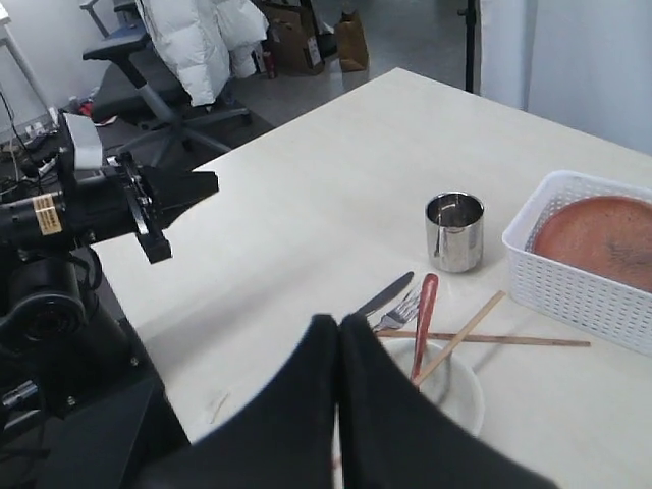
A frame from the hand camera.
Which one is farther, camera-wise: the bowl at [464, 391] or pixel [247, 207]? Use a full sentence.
In terms of distance to the camera, between the bowl at [464, 391] and pixel [247, 207] the larger belongs to pixel [247, 207].
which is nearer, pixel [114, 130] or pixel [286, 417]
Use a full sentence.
Looking at pixel [114, 130] and pixel [286, 417], the camera sits closer to pixel [286, 417].
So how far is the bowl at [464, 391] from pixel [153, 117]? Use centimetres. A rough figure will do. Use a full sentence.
The direct distance between the bowl at [464, 391] and pixel [153, 117] works out to 193 cm.
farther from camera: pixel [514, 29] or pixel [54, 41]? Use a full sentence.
Ranking pixel [514, 29] and pixel [54, 41] by depth, the farther comes out as pixel [54, 41].
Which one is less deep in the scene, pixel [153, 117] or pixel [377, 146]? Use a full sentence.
Of pixel [153, 117] and pixel [377, 146], the lower depth value goes to pixel [377, 146].
